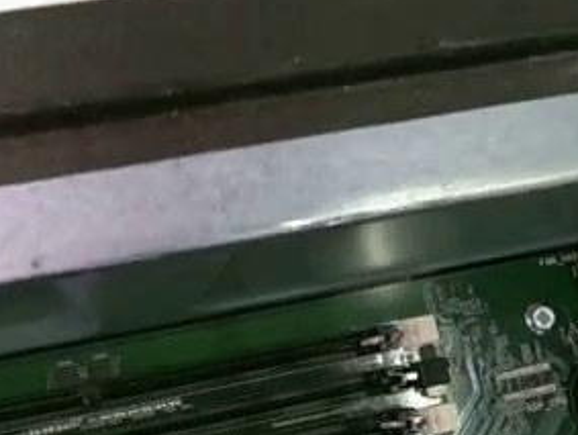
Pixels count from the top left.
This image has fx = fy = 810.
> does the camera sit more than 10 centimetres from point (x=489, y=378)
Yes
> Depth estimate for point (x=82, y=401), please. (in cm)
18.9 centimetres
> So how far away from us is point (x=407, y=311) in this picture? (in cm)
21.3 centimetres
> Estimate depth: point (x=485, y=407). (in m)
0.211 metres
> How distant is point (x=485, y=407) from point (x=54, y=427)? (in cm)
10.8 centimetres
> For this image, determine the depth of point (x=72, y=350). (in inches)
7.5 inches
